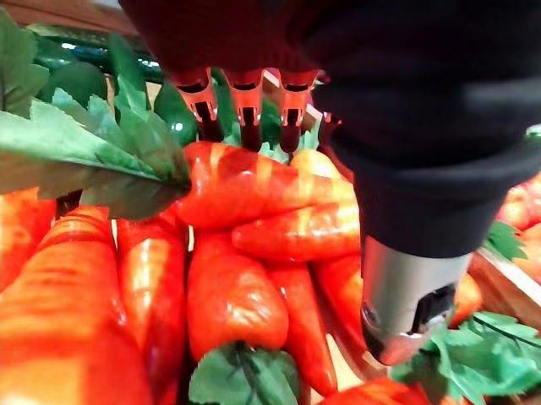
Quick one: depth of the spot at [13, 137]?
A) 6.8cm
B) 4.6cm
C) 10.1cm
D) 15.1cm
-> A)
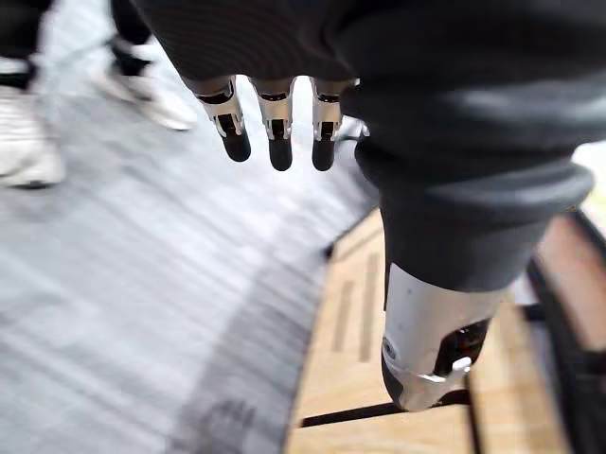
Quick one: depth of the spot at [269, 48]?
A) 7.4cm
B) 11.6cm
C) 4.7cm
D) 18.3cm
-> A)
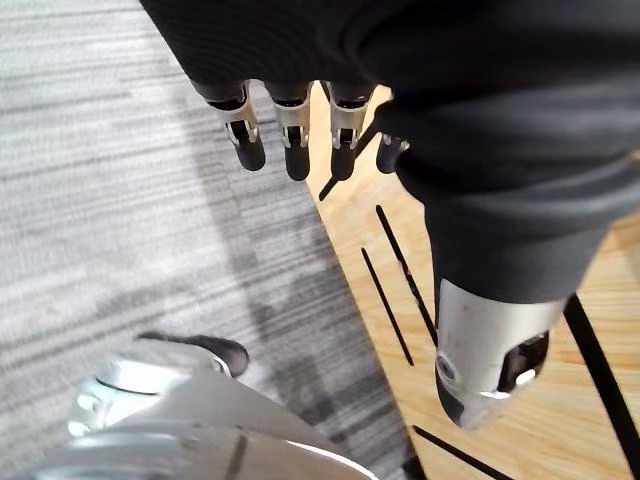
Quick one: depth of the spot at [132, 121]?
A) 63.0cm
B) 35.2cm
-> A)
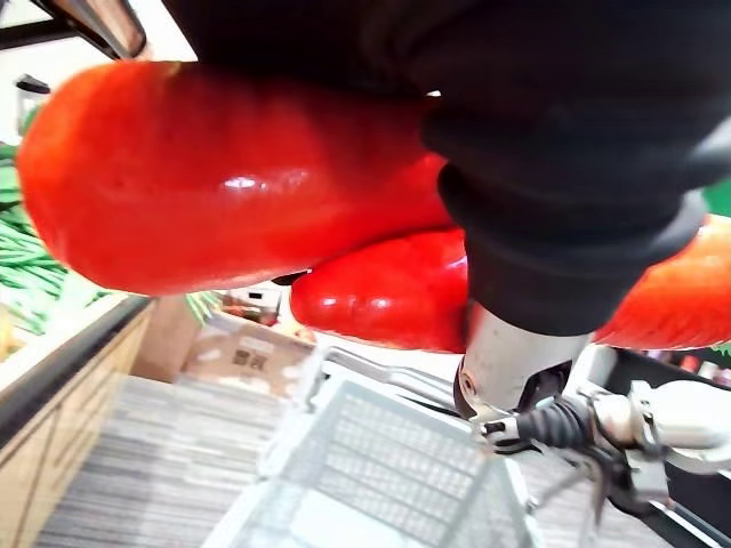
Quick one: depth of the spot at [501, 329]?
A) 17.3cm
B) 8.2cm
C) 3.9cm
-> B)
